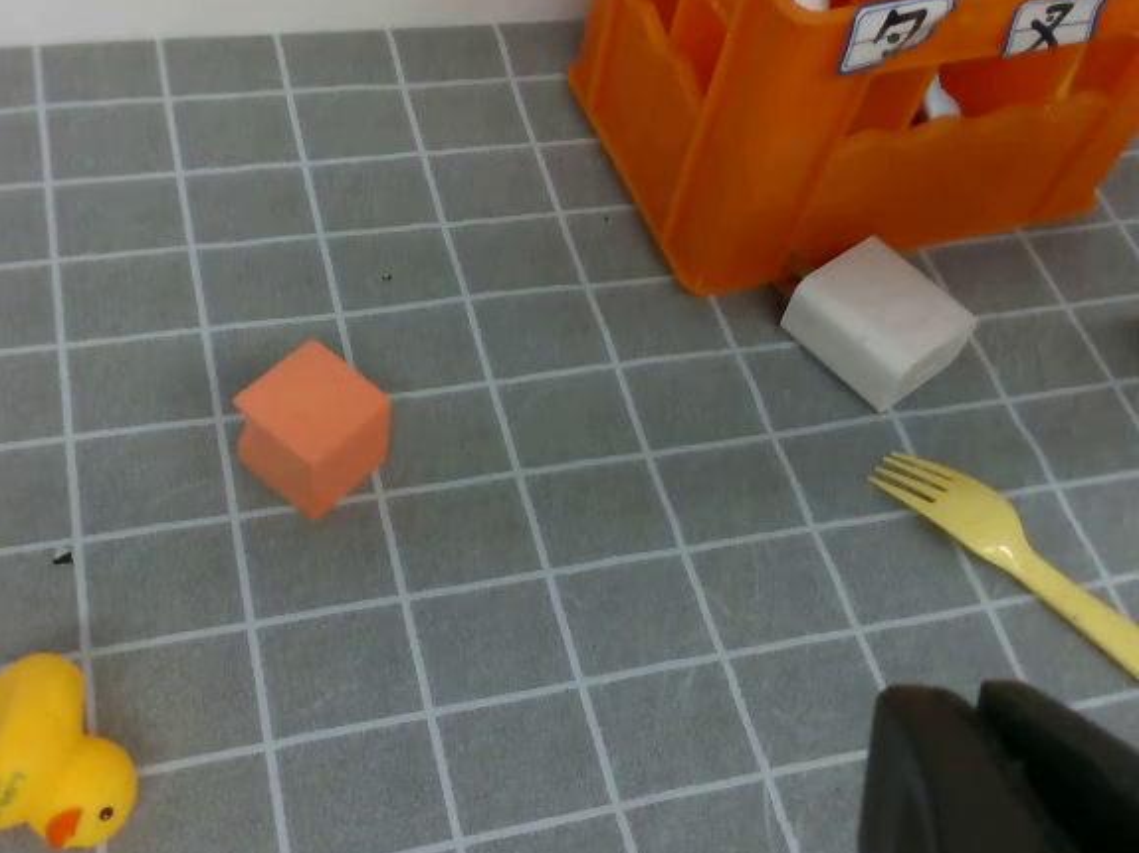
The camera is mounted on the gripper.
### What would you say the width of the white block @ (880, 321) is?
About 2.4 in, judging by the image.

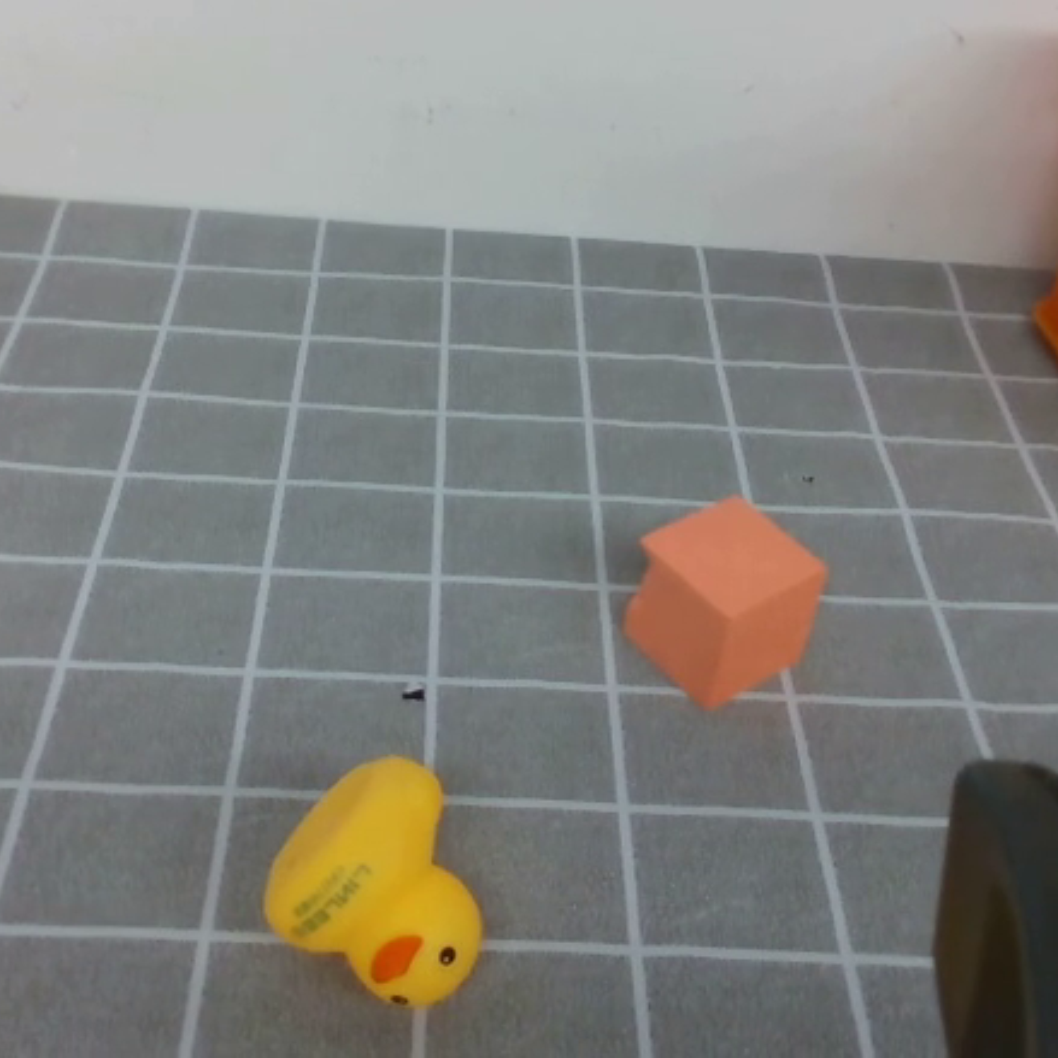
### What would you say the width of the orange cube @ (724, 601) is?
About 2.2 in, judging by the image.

